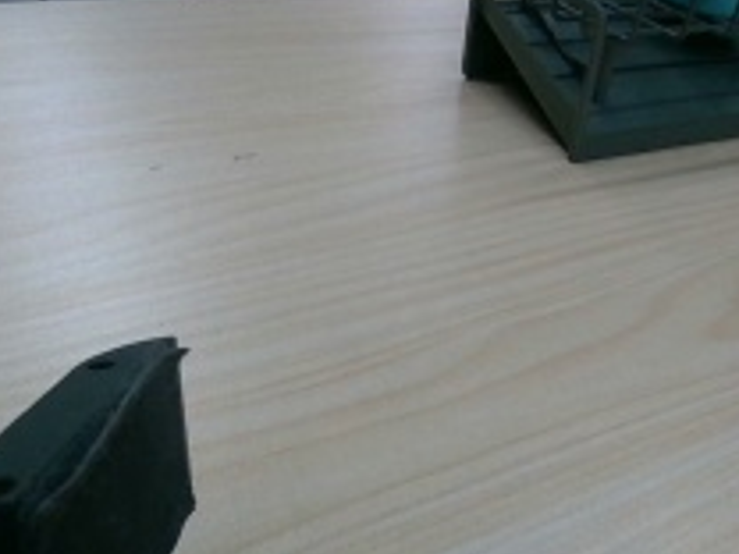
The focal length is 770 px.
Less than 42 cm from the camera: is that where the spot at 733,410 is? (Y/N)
Y
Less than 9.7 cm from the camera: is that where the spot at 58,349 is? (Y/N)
N
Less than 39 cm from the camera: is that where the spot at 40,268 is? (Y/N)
Y
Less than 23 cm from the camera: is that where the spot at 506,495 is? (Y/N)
Y
